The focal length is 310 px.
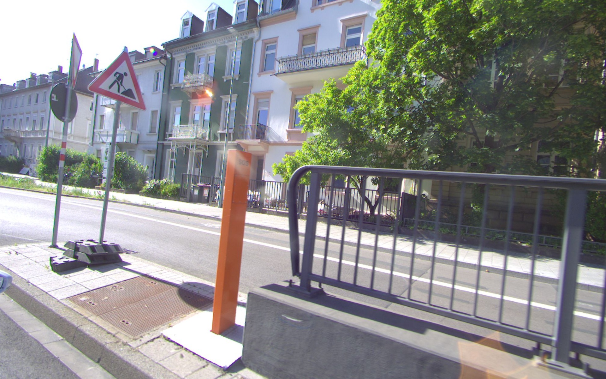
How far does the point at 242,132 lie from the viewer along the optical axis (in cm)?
2182

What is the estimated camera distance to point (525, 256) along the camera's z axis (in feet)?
29.7

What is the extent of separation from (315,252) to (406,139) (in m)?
7.45

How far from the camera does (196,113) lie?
82.0 ft

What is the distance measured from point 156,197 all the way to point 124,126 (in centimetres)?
1550

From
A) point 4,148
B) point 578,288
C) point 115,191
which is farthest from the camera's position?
point 4,148

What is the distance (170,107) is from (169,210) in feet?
55.2

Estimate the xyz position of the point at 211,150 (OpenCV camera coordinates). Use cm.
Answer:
(-702, -348, 2357)

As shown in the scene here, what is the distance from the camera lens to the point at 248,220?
2.79m

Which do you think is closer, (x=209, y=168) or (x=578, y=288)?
(x=578, y=288)

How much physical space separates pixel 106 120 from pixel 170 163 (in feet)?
45.4

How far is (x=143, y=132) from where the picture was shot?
28.4 m

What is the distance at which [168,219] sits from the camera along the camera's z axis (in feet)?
34.9

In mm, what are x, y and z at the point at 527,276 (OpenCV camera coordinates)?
(4808, 1634, 6723)

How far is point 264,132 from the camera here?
22754 mm

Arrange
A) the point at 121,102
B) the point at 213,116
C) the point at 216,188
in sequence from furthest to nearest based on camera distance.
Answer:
the point at 213,116
the point at 216,188
the point at 121,102

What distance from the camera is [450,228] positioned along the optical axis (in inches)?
423

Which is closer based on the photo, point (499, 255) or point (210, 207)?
point (499, 255)

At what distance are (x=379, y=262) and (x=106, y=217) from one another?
27.6 feet

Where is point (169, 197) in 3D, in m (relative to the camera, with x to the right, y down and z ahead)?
(-7.95, 0.00, 18.43)

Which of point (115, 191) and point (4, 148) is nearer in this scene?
point (115, 191)

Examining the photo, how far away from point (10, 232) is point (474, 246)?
12.2 meters

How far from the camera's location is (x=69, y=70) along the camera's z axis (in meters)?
4.93
